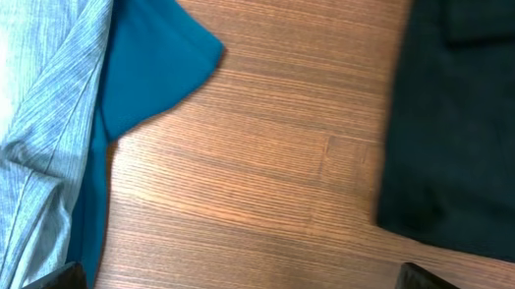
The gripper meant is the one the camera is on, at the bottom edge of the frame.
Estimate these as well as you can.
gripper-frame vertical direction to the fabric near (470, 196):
Down.
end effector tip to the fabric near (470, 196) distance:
298 mm.
